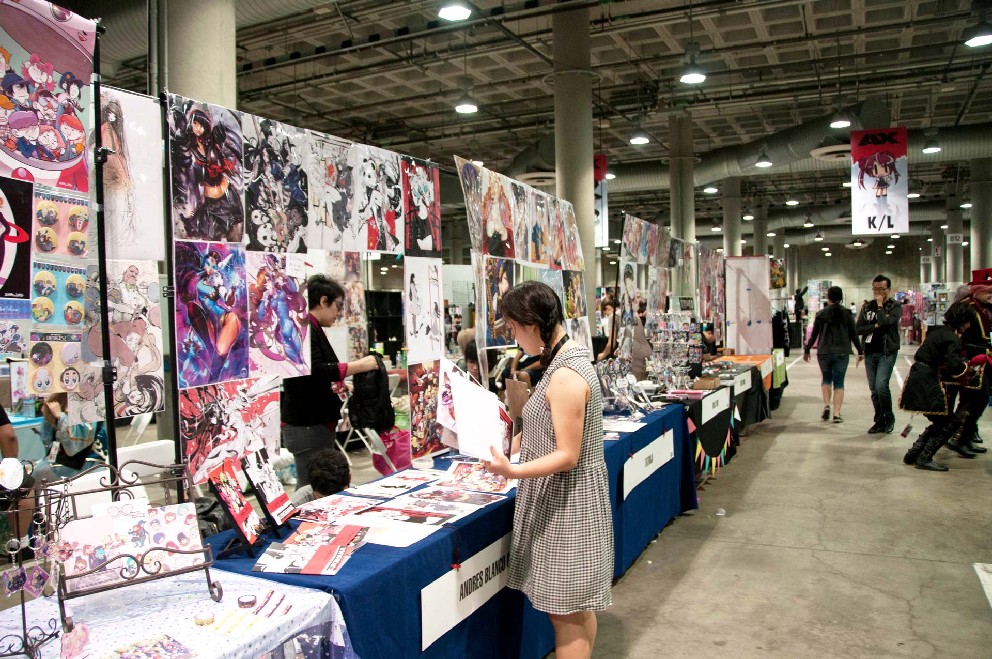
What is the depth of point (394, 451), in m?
3.404
